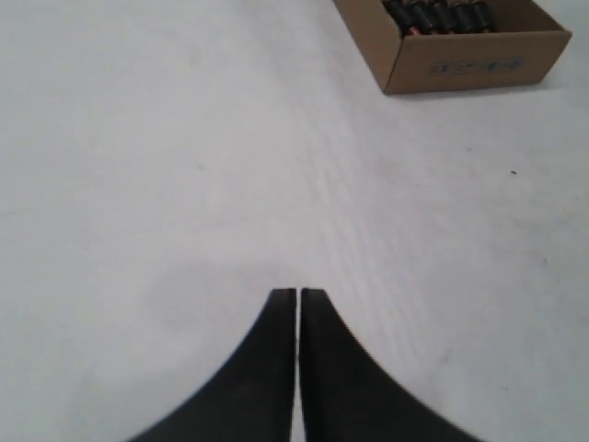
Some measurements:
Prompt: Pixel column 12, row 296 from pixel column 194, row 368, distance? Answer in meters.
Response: 0.102 m

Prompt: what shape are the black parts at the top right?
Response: Roughly cylindrical

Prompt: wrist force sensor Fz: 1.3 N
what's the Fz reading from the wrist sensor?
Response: The wrist force sensor reads 1.3 N on Fz.

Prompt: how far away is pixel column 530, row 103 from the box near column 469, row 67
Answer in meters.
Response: 0.068 m

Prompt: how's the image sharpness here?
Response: It's a bit soft and blurry overall.

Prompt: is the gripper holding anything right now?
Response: No, there's nothing between the jaws.

